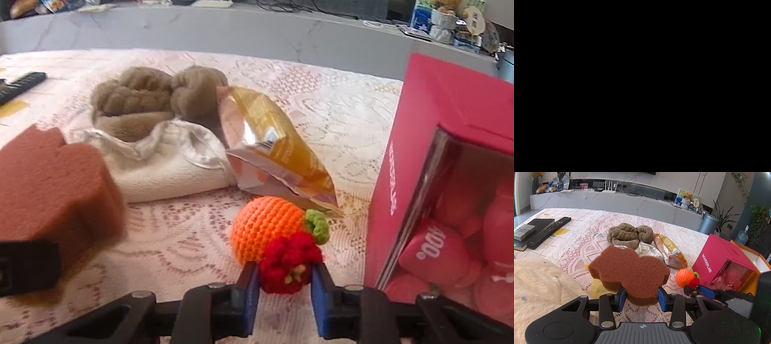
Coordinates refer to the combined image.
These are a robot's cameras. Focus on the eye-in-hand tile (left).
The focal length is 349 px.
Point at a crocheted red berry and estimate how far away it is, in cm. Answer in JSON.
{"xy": [289, 263], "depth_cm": 12.7}
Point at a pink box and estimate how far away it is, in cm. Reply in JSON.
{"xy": [469, 134], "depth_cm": 10.2}
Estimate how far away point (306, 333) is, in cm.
16.0
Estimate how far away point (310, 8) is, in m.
1.64
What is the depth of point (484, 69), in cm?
144.1
